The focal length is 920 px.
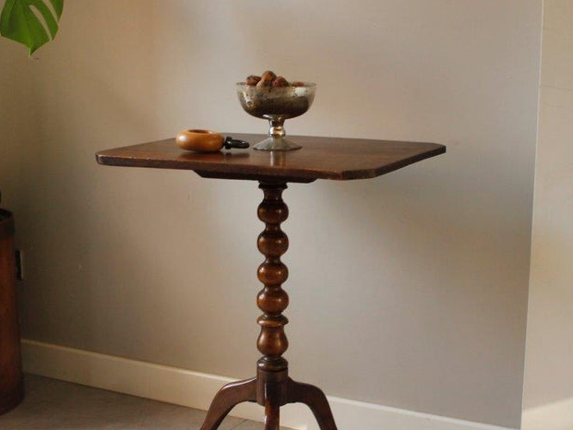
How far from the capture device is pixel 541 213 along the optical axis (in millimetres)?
1736

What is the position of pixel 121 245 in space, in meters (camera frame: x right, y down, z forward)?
(-0.48, 0.09, 2.69)

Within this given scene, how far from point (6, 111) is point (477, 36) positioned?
1.47 meters

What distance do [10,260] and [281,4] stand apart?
104 centimetres

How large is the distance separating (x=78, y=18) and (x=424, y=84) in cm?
106

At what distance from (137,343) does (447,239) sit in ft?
3.39

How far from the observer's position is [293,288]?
7.92 ft

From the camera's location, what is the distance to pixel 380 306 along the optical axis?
231cm

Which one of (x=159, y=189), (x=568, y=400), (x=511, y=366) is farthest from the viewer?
(x=159, y=189)

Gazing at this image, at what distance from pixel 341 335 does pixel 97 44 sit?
1066mm

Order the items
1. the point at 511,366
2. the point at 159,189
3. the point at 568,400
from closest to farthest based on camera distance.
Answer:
the point at 568,400, the point at 511,366, the point at 159,189

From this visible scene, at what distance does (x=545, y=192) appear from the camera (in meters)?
1.72

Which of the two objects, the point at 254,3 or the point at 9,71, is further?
the point at 9,71

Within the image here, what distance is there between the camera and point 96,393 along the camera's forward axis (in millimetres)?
2736

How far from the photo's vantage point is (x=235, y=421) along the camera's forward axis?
2526mm

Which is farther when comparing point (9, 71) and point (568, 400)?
point (9, 71)

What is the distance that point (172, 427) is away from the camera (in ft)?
8.14

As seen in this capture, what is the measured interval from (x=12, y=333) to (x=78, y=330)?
245 millimetres

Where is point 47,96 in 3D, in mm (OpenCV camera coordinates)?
(-699, -347, 2730)

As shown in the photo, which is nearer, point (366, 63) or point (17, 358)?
point (366, 63)

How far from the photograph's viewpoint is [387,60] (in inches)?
86.6

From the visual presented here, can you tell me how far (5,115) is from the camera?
2822mm

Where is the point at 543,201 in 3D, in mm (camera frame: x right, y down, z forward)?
(488, -26, 1728)
